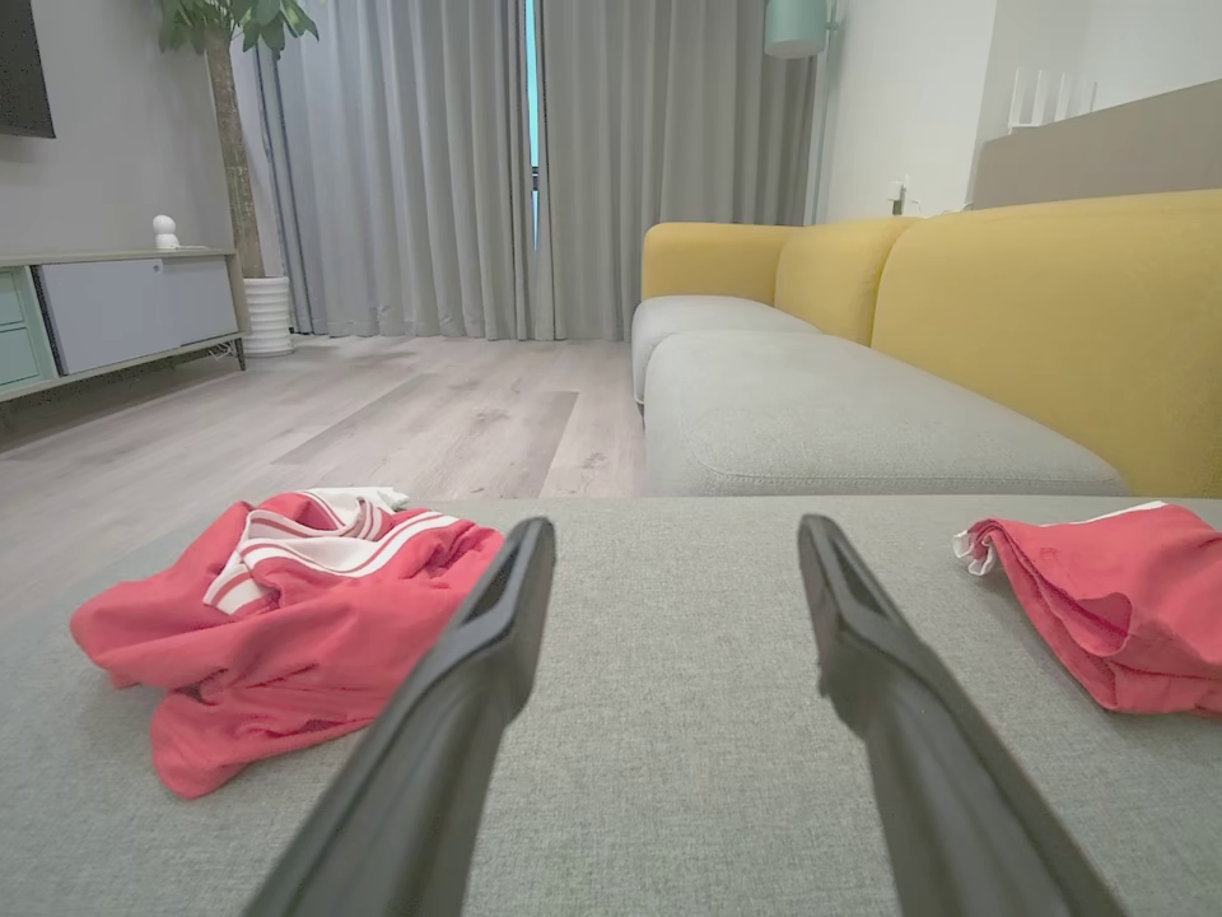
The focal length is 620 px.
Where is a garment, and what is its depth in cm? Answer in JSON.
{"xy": [290, 619], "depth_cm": 23.9}
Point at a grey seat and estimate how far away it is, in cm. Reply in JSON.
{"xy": [782, 412], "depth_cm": 84.4}
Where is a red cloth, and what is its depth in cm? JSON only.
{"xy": [1184, 628], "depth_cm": 27.7}
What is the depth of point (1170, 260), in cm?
75.0
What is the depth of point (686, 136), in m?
3.387
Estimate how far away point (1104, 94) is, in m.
1.590
